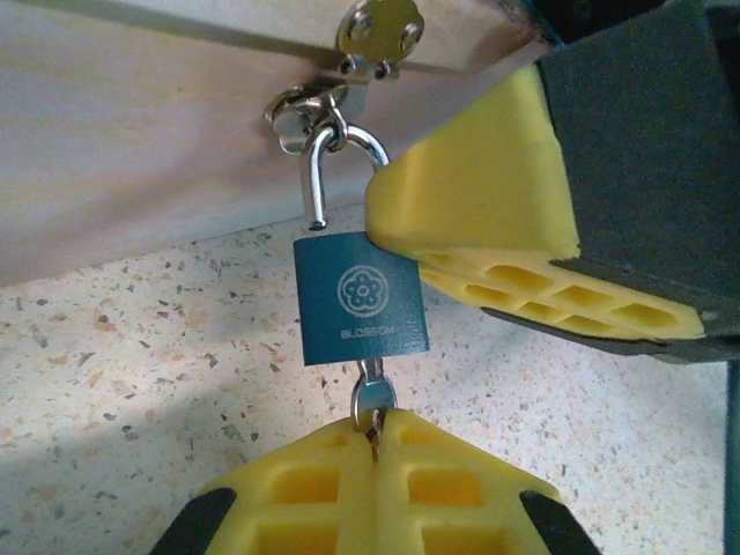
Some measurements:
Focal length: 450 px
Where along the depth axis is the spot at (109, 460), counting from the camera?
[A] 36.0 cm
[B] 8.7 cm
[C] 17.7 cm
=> [B]
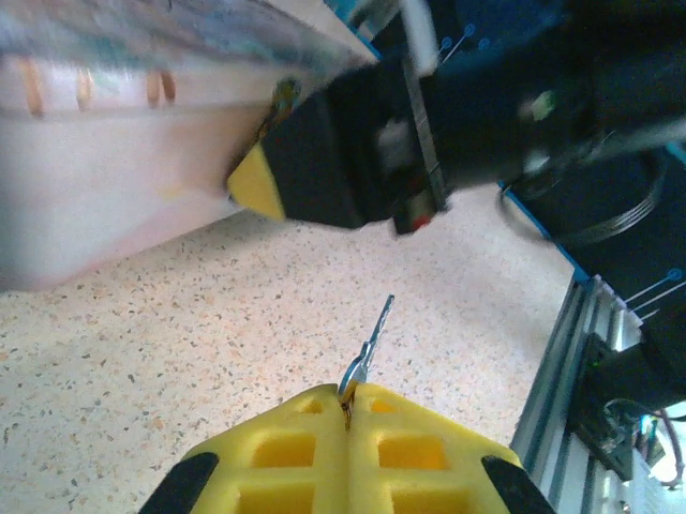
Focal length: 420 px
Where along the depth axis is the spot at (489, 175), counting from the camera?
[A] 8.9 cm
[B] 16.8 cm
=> [B]
